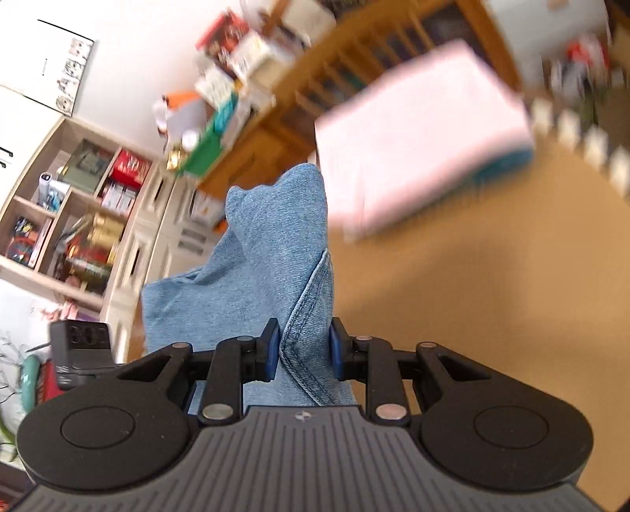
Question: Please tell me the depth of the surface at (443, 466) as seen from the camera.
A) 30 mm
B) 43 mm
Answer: B

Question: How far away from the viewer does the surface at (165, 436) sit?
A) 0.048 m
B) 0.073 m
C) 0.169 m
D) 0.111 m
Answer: A

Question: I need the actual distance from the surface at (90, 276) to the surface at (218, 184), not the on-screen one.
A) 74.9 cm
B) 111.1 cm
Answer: A

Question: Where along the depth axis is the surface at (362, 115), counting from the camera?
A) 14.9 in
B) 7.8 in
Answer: A

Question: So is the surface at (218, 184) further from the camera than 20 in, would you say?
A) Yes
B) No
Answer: A

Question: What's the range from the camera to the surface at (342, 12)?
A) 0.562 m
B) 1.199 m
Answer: A

